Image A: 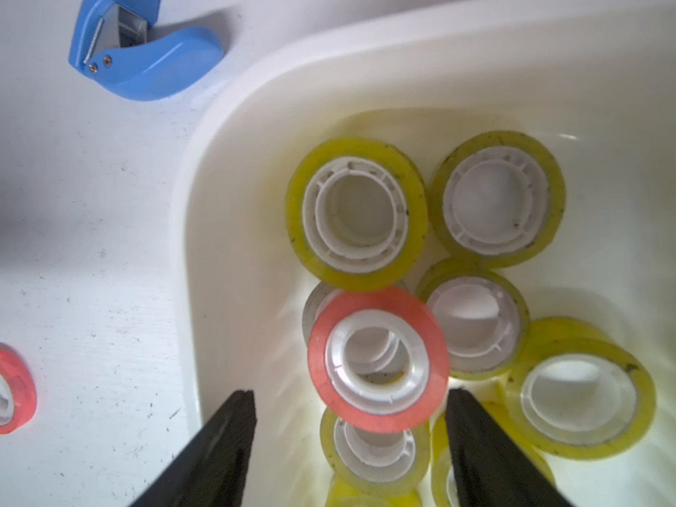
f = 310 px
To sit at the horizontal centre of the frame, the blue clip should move right.
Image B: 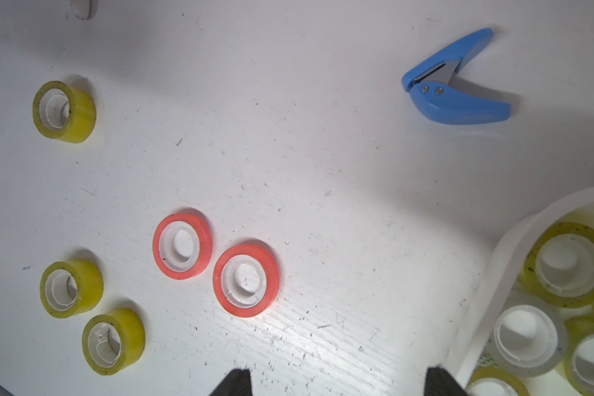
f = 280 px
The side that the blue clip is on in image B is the right.
